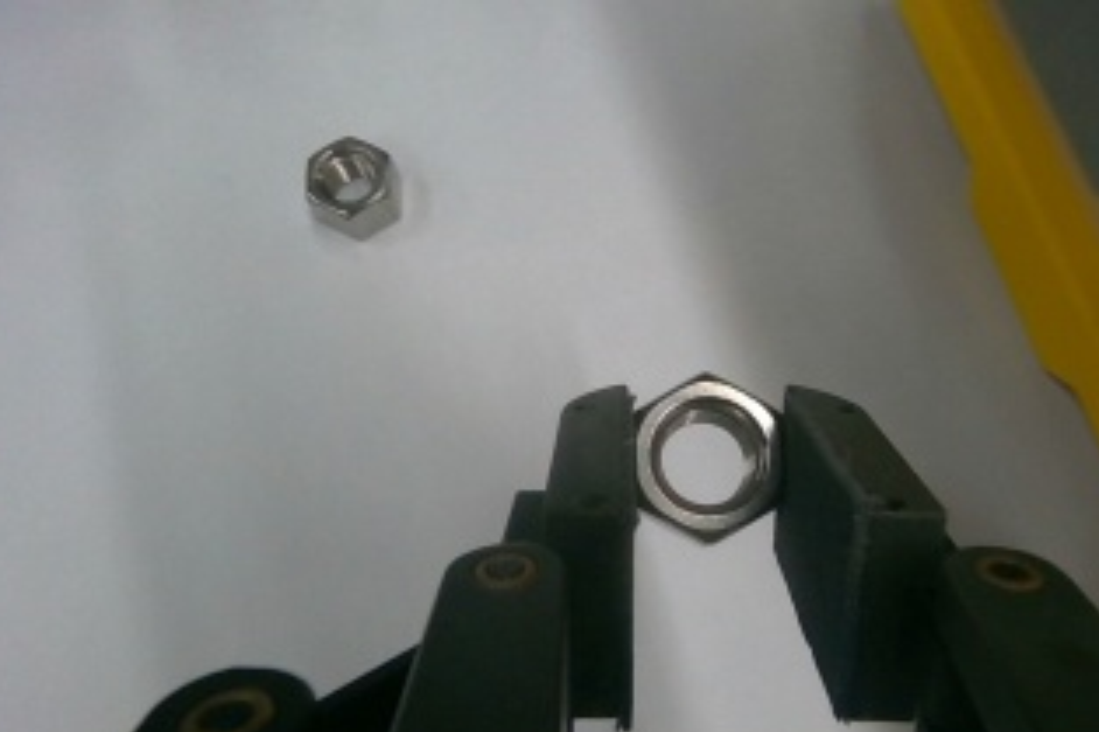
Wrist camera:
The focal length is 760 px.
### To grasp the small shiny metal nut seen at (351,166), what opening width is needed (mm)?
Approx. 22 millimetres.

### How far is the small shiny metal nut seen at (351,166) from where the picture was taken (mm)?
Approx. 192 millimetres.

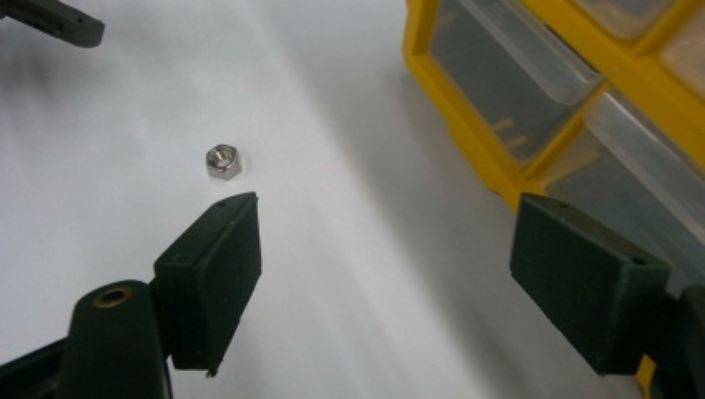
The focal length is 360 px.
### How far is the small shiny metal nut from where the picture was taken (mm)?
Approx. 251 millimetres.

